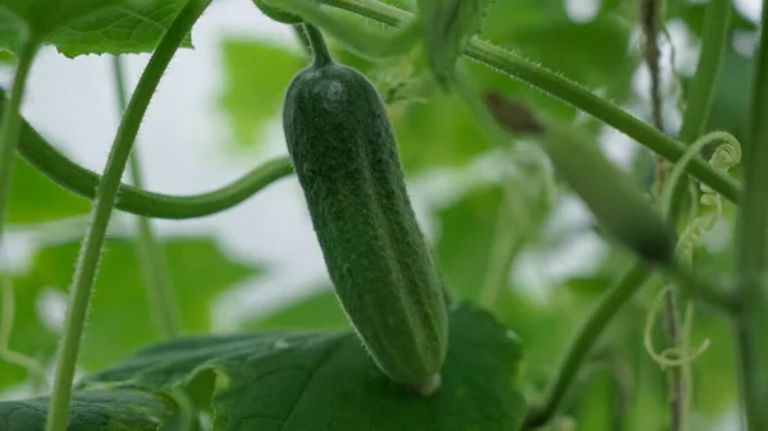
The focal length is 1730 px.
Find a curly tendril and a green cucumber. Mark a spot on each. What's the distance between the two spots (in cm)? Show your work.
Curly tendril: pixel (693, 239), depth ≈ 64.0 cm
Green cucumber: pixel (368, 221), depth ≈ 57.2 cm
Gap across the image ≈ 12.0 cm
Depth gap = 64.0 - 57.2 = 6.8 cm
Total distance = √(gap across the image² + depth gap²) = √(12.0² + 6.8²) = 13.8 cm
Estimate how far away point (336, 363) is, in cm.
63.4
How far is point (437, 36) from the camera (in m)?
0.506
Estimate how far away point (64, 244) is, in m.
0.959
